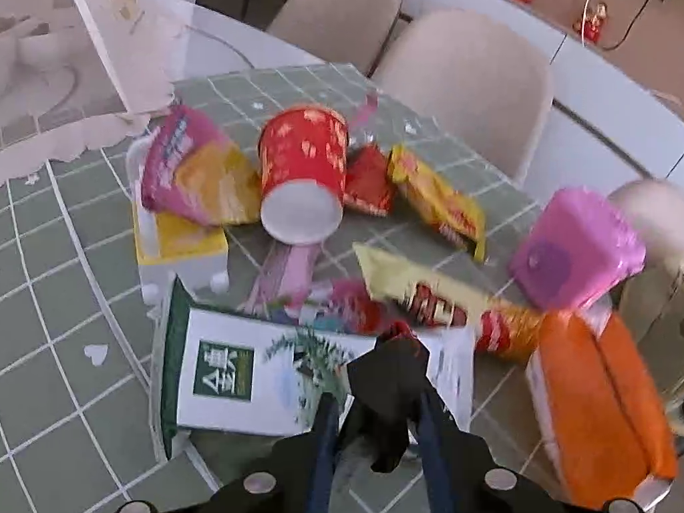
How wide does the red paper cup measure? Tell me briefly.
Looks like 5.1 centimetres.

Depth estimate for the red paper cup, please. Tell me briefly.
Somewhere near 24.1 centimetres.

